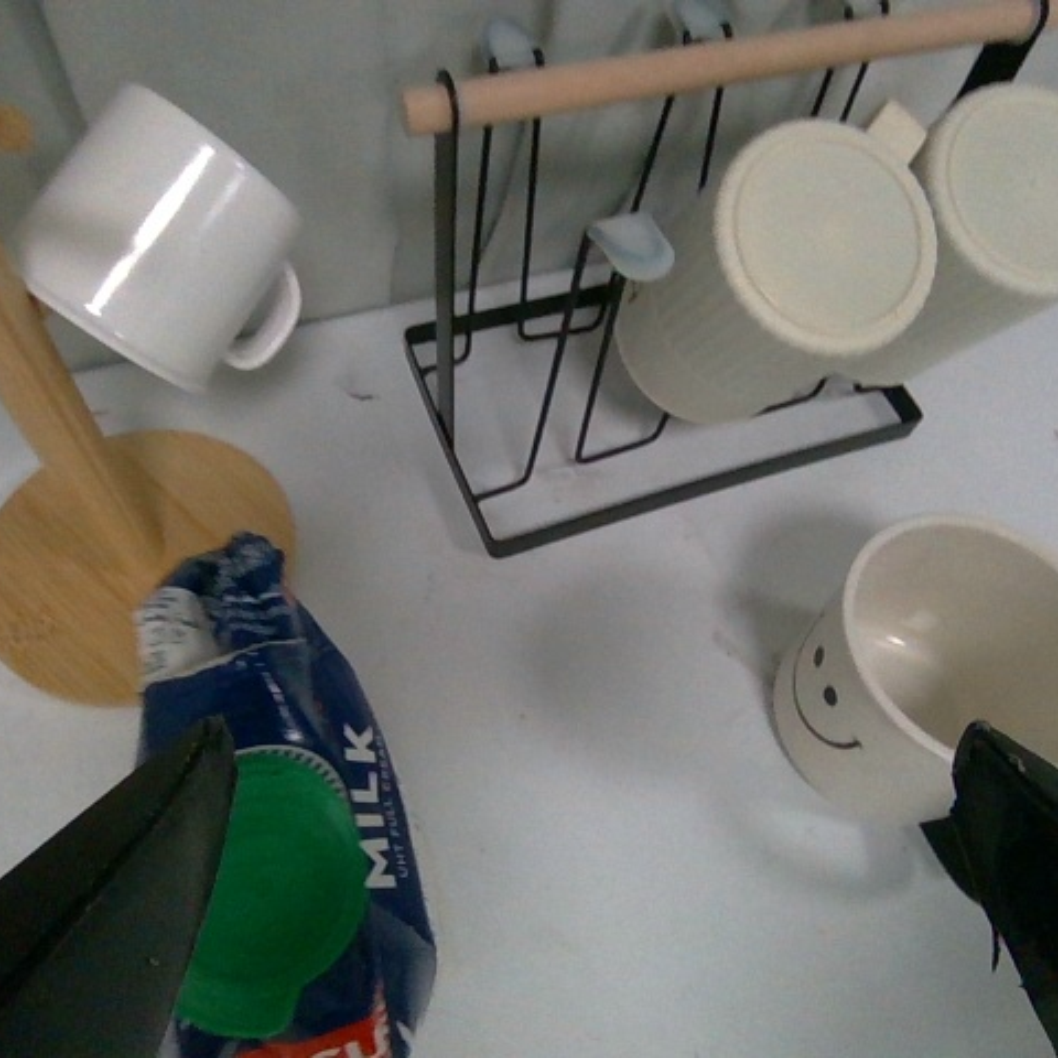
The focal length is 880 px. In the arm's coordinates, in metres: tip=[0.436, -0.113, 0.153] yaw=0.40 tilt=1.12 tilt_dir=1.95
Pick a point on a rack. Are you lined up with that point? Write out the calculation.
Rack: pixel (558, 457)
Where the gripper would land if it went straight down: (480, 997)
Offset right in the image ≈ 0.031 m
Offset up in the image ≈ 0.222 m
Image right, in the arm's axes = (cos(yaw), sin(yaw)) = (cos(0.40), sin(0.40)) = (0.921, 0.389)
Image up, in the arm's axes = (-sin(yaw), cos(yaw)) = (-0.389, 0.921)
Move = offset right × image right + offset up × image up = 0.031 × (0.921, 0.389) + 0.222 × (-0.389, 0.921) = (-0.058, 0.217) m
New position = tip + move = (0.436, -0.113) + (-0.058, 0.217) = (0.378, 0.104) m
Distance to move = √((-0.058)² + 0.217²) = 0.225 m
Lined up (within 0.02 m)? 0.225 ≥ 0.02, so no
